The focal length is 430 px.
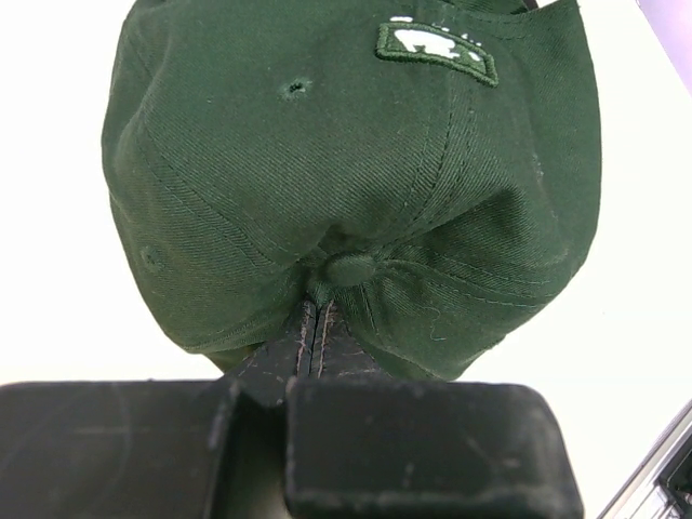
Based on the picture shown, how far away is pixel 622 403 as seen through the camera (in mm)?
458

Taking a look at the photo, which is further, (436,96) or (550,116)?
(550,116)

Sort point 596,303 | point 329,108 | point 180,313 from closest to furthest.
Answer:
1. point 329,108
2. point 180,313
3. point 596,303

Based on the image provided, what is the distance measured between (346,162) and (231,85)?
1.41 inches

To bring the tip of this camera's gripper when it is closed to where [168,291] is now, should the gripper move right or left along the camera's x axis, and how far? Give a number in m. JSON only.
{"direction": "left", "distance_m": 0.043}

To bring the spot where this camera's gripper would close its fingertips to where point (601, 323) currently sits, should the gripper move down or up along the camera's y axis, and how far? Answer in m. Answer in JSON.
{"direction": "down", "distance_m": 0.048}

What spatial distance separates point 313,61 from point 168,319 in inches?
3.36

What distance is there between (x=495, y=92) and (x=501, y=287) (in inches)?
2.17

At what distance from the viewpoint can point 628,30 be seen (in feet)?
1.601

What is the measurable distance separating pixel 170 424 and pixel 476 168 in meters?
0.091

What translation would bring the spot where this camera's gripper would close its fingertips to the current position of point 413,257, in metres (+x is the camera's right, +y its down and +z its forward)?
(0.028, -0.018, -0.021)

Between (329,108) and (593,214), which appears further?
(593,214)

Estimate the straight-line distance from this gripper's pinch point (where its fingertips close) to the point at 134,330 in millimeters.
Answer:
236

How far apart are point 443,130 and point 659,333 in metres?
0.520

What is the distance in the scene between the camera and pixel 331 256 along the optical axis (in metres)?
0.122

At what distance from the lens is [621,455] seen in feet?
1.488

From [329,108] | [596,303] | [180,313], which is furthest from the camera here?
[596,303]

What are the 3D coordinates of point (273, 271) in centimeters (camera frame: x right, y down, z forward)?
(-1.7, 0.2, 11.3)

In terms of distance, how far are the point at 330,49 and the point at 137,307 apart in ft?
0.927

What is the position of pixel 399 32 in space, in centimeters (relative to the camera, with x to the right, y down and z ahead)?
(1.6, -6.1, 11.2)

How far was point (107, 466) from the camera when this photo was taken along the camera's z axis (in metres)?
0.031

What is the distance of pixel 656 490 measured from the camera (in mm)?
465

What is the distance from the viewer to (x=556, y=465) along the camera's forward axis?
31 millimetres

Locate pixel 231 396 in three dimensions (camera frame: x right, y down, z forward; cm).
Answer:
(-1.0, 1.3, 4.1)

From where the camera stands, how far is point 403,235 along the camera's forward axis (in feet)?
0.366

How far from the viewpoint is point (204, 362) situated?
340mm

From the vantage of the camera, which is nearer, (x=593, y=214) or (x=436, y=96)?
(x=436, y=96)
